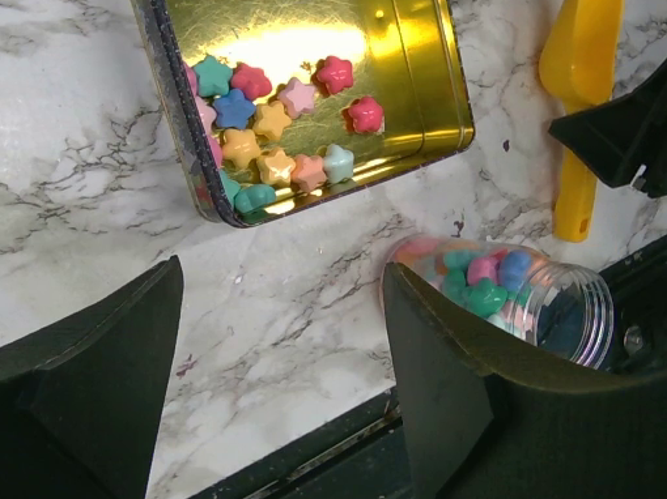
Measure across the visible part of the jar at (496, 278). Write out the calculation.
Physical size ≈ 13.1 cm
Edge pixels: (406, 240), (614, 329)
Size in pixels = sqrt((614 - 406)^2 + (329 - 240)^2) = 226 px
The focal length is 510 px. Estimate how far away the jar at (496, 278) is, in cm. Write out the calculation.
Distance from the camera = focal length * physical size / size in pixels = 510 * 13.1 / 226 = 29.6 cm
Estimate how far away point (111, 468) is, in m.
0.094
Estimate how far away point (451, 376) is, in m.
0.081
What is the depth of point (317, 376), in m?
0.336
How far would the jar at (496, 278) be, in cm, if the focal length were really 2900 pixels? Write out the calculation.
Distance from the camera = focal length * physical size / size in pixels = 2900 * 13.1 / 226 = 168.1 cm
